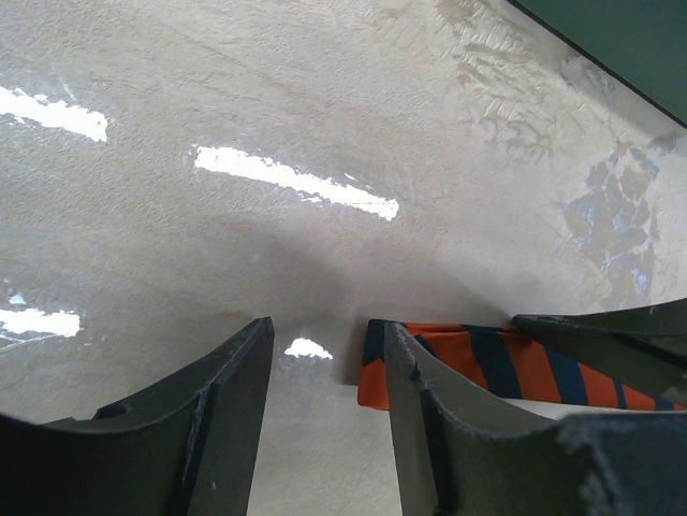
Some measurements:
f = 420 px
Query: If you want to line up with the striped fabric at (509, 364), is it a left or a right move?
(A) left (B) right
Result: B
Query: Report the distance the striped fabric at (509, 364) lies ahead of the fingertips along the gripper's heading.
Result: 0.8 inches
